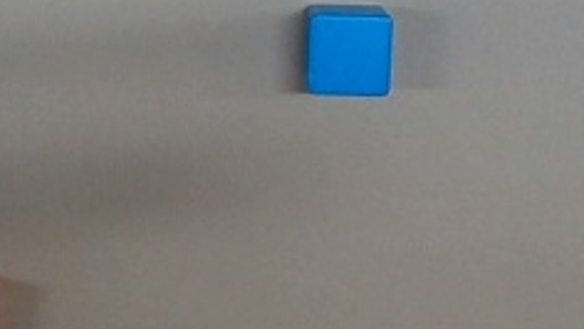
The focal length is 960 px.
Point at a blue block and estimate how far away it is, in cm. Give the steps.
Position in the image: (347, 38)
Opposite edges: (350, 6), (350, 95)
Size in pixels = 95 − 6 = 89 px
Actual size ≈ 5.3 cm
Distance from the camera = focal length × actual size ÷ size in pixels = 960 × 5.3 ÷ 89 = 57.2 cm
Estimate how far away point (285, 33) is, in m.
0.622
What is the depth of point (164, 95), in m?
0.629
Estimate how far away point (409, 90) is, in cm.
62.8
